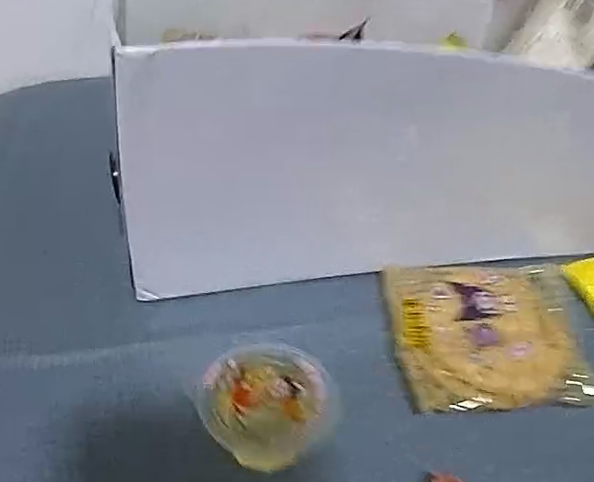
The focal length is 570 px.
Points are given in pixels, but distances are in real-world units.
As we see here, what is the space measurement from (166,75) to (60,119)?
237mm

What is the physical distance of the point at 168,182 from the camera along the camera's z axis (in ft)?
0.699

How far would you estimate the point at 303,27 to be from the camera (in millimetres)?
386

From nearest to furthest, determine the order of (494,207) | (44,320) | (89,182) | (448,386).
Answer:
(448,386), (44,320), (494,207), (89,182)

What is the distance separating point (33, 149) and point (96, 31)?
133mm

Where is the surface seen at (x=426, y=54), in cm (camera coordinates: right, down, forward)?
(4.7, -7.2, 20.3)

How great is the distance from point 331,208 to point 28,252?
0.508ft

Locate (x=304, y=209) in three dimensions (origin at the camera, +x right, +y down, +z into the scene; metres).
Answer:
(0.003, -0.013, 0.240)

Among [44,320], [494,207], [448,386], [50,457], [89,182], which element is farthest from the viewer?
[89,182]

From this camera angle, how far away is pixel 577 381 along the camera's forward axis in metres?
0.221

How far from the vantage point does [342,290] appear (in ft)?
0.874

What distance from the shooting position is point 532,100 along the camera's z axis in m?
0.229

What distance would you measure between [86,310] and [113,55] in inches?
4.61

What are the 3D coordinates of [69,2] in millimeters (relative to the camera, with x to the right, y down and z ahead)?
(-181, -199, 401)

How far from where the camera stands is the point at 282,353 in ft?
0.655

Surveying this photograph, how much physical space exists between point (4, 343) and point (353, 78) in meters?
0.181

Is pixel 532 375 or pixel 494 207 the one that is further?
pixel 494 207

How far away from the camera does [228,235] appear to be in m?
0.238

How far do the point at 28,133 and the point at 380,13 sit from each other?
263mm

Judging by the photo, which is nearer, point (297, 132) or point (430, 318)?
point (297, 132)

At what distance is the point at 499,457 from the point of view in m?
0.202

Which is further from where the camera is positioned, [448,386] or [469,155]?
[469,155]

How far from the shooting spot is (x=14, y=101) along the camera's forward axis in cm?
41.0
